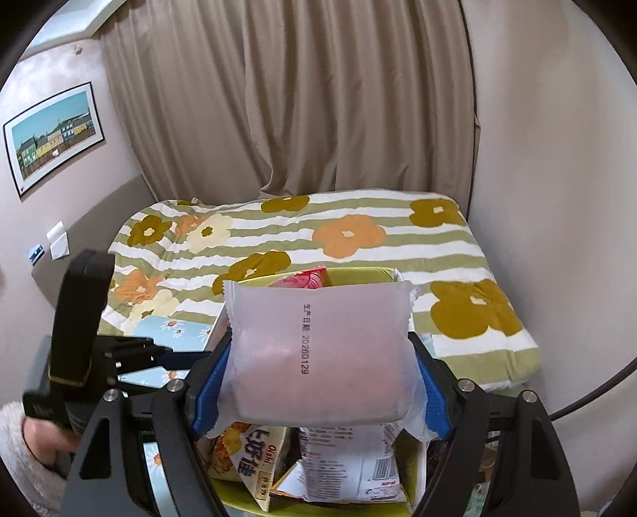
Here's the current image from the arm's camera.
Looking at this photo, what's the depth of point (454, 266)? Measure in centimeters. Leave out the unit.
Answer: 71.6
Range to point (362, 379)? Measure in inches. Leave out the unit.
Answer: 3.6
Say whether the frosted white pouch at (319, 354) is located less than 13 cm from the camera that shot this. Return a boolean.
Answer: True
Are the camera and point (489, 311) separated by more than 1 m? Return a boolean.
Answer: False
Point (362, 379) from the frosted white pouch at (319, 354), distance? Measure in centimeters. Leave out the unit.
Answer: 2.0
